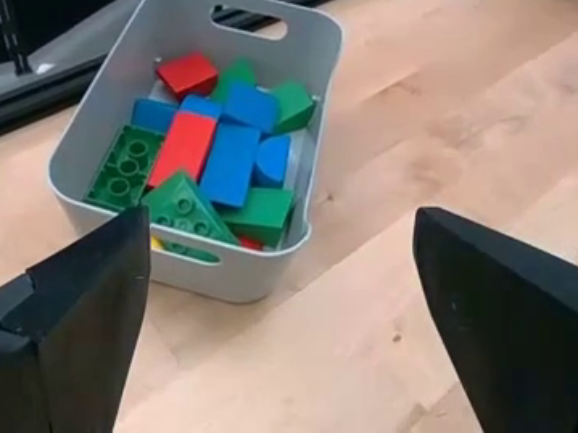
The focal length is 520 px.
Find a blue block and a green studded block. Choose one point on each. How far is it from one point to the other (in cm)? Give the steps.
Blue block: at (237, 137), depth ≈ 35.4 cm
Green studded block: at (119, 182), depth ≈ 33.6 cm
Gap across the image ≈ 8.1 cm
Depth gap = 35.4 - 33.6 = 1.8 cm
Straight-line distance = sqrt(gap across the image^2 + depth gap^2) = sqrt(8.1^2 + 1.8^2) = 8.3 cm
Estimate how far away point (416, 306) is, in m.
0.32
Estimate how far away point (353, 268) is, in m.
0.34
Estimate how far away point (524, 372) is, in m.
0.07
